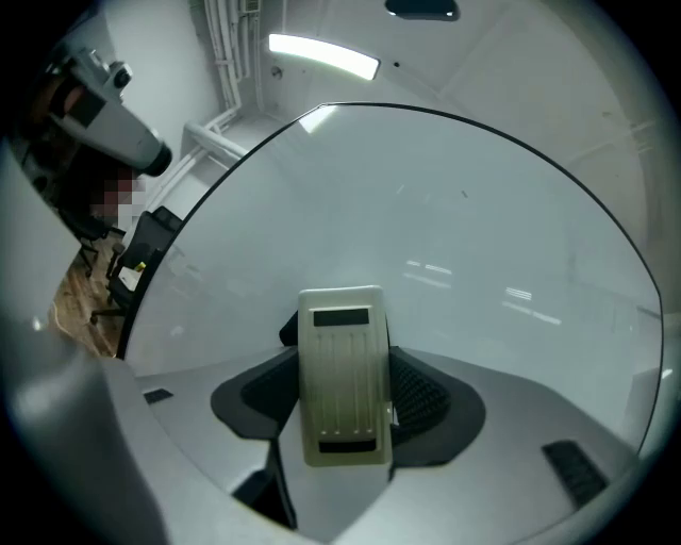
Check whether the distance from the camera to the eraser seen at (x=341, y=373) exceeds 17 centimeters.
No
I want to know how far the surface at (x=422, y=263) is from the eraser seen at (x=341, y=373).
10.1 centimeters
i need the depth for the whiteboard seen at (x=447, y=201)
14.1 centimeters
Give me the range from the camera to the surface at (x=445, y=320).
10.3 centimeters
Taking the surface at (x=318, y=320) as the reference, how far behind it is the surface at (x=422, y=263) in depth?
3.1 centimeters
